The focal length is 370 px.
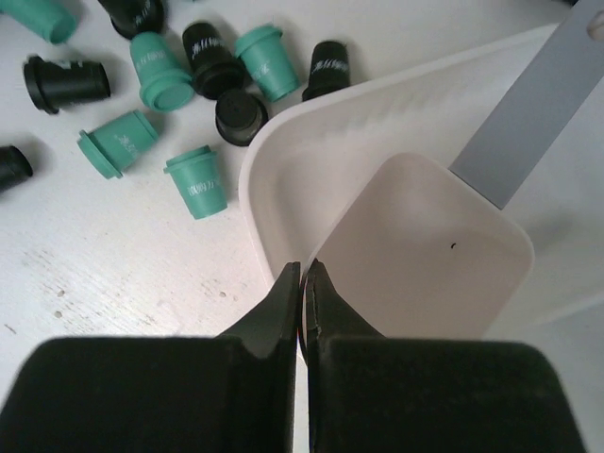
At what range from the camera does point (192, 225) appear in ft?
0.85

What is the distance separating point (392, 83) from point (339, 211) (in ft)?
0.30

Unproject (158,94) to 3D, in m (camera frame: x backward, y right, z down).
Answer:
(-0.229, -0.091, -0.083)

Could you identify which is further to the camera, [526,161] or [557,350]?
[557,350]

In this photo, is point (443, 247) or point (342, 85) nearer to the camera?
point (443, 247)

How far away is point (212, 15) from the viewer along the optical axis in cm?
25.7

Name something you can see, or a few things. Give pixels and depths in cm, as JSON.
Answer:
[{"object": "basket", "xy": [284, 160], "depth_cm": 26.2}]

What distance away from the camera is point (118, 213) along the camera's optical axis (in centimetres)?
25.5

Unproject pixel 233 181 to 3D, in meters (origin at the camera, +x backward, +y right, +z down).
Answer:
(-0.260, -0.050, -0.033)

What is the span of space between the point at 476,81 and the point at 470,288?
163mm

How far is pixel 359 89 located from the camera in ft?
0.67

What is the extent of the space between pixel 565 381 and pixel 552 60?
0.25 m

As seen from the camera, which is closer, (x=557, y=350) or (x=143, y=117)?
(x=143, y=117)

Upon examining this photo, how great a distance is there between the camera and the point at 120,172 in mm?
242

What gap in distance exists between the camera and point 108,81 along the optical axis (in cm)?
24.8

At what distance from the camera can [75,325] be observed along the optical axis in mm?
254

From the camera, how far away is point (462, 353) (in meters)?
0.03

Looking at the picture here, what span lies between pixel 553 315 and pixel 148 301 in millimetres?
263
